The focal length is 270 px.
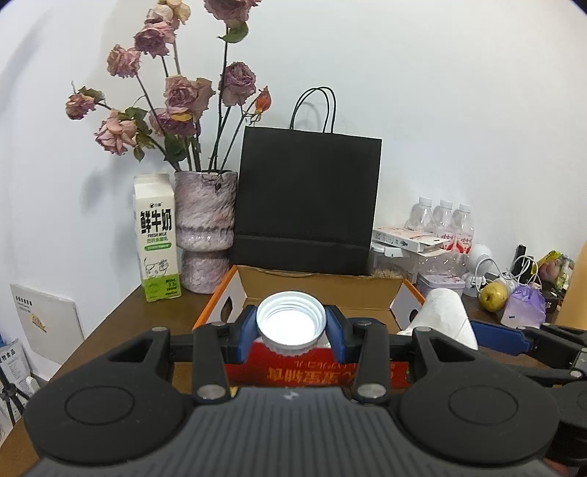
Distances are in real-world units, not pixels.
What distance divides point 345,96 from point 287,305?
1.764ft

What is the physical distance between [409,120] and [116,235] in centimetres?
77.5

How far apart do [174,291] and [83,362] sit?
238mm

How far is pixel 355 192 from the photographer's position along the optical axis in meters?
0.473

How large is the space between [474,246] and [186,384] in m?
0.699

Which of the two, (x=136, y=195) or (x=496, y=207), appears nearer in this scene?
(x=136, y=195)

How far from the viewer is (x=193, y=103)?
1.139 ft

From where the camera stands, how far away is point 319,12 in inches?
18.49

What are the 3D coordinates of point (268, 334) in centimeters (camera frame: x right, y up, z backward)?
(-1.3, -4.7, -13.8)

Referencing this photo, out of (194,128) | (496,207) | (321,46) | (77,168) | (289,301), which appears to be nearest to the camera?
(289,301)

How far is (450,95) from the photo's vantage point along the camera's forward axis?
52.4 centimetres

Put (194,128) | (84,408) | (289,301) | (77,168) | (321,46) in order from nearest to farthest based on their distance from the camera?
(84,408) → (289,301) → (194,128) → (321,46) → (77,168)

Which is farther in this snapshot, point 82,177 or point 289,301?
point 82,177

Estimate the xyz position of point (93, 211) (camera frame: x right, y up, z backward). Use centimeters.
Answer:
(-52.6, 8.8, -58.3)

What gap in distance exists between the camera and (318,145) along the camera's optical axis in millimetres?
461

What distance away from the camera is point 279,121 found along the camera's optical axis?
1.788 ft

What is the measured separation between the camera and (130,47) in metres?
0.468

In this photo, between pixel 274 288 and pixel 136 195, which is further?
pixel 274 288

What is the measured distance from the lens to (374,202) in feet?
1.552

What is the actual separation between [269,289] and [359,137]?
32.3 cm

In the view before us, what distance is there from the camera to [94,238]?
60.1 cm

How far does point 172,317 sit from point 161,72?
547 mm

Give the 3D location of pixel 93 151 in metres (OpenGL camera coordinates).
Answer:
(-0.514, 0.242, -0.540)
